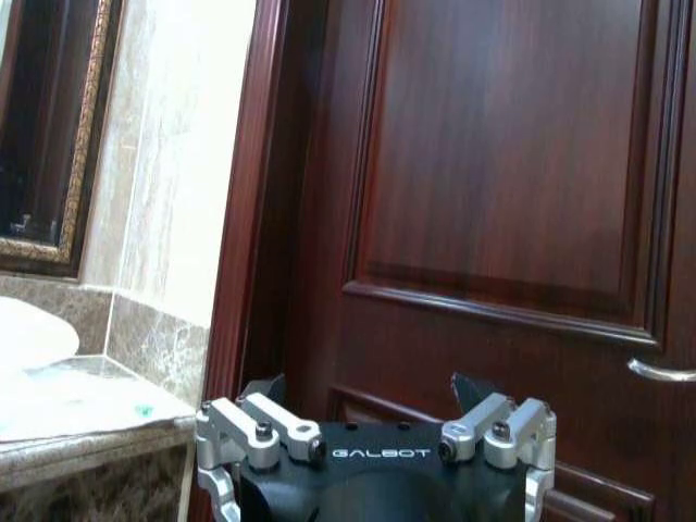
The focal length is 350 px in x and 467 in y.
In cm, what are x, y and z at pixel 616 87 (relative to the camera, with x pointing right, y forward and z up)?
(32.6, 43.0, 16.6)

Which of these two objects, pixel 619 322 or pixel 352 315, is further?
pixel 352 315

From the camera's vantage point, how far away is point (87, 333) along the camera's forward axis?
771 millimetres

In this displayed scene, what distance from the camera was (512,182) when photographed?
19.07 inches

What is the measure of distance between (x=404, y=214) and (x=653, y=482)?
0.39 m

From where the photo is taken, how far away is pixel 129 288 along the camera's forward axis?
0.81 metres

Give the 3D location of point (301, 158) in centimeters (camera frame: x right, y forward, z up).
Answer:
(-9.5, 68.3, 15.8)

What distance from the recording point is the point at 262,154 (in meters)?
0.61

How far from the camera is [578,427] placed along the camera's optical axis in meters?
0.41

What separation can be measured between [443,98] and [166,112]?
634 mm

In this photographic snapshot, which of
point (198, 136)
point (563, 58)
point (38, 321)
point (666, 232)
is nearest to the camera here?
point (666, 232)

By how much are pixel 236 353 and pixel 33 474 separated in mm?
269

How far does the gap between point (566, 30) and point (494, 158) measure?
150 millimetres

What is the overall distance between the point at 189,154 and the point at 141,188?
0.595ft

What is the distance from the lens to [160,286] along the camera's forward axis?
0.75 metres

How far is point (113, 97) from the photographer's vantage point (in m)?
0.79

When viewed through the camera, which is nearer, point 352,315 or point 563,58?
point 563,58

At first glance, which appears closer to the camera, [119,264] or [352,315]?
[352,315]

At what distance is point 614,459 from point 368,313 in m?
0.34

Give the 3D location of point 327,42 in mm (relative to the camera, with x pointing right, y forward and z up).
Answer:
(-46, 700, 334)

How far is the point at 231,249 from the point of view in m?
0.61

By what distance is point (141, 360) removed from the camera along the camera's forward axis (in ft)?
2.38

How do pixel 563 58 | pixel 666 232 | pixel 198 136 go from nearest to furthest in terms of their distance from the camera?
1. pixel 666 232
2. pixel 563 58
3. pixel 198 136
